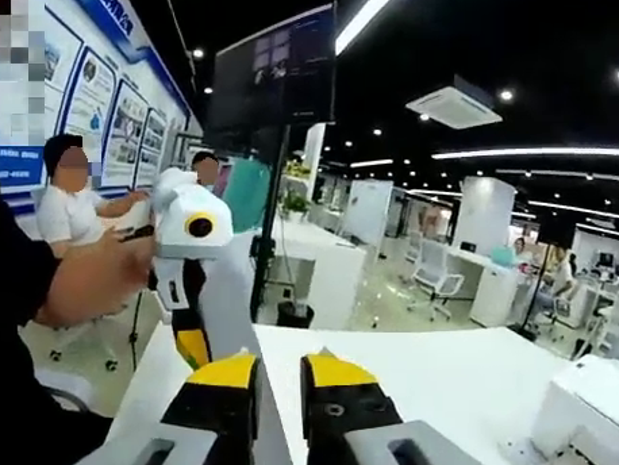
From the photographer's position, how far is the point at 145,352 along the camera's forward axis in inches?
15.94

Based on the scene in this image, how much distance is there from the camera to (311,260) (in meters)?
2.160

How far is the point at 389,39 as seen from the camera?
239.3 centimetres

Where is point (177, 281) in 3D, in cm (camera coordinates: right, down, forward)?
(-12.1, 4.6, 24.1)

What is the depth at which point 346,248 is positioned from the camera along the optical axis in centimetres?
211.3

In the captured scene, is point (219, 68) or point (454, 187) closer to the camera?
point (219, 68)

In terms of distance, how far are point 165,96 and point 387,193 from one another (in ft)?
10.694

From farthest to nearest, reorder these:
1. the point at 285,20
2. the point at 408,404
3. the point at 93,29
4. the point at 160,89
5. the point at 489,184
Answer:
the point at 489,184 → the point at 160,89 → the point at 93,29 → the point at 285,20 → the point at 408,404

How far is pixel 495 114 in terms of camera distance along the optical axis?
2546mm

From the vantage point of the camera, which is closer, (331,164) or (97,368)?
(97,368)

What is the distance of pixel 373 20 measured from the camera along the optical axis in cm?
179.3

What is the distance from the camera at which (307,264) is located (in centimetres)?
226.4

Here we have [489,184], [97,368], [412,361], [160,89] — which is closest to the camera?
[412,361]

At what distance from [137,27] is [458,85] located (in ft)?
10.802

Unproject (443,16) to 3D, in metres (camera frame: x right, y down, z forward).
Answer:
(1.251, -1.871, 1.762)

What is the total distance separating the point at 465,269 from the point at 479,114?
2.062 meters

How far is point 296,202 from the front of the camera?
3.356 m

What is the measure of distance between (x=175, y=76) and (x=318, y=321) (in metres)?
3.846

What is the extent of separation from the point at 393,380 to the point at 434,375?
4.52 inches

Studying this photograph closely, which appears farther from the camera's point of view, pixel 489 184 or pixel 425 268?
pixel 489 184

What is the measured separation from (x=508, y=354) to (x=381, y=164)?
5422 millimetres

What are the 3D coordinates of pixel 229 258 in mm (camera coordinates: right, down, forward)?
(-82, 27, 283)

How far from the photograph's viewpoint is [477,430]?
1.129 feet
